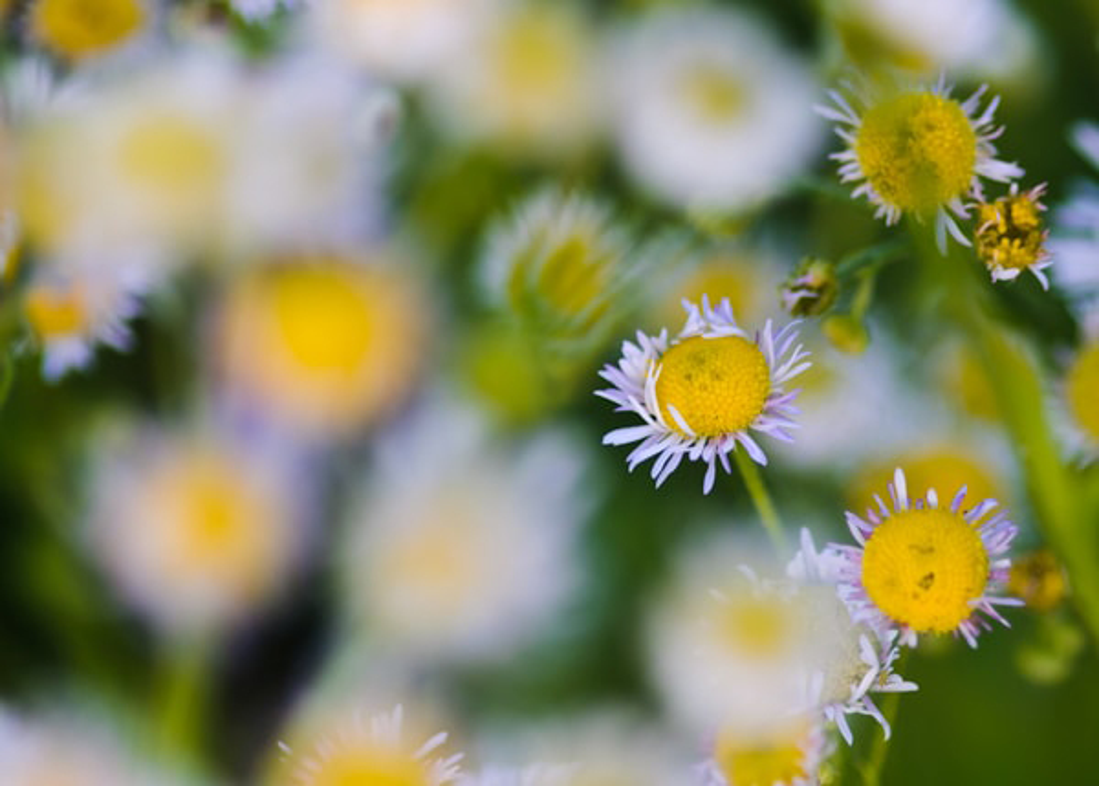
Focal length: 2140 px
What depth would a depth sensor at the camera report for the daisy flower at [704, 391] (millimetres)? approx. 136 millimeters
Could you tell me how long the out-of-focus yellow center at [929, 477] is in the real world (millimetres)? approx. 11 millimeters
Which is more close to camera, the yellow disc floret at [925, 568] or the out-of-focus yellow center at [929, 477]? the yellow disc floret
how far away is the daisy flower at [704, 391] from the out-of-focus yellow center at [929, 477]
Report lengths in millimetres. approx. 34 millimeters
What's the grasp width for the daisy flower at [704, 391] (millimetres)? approx. 14 millimeters
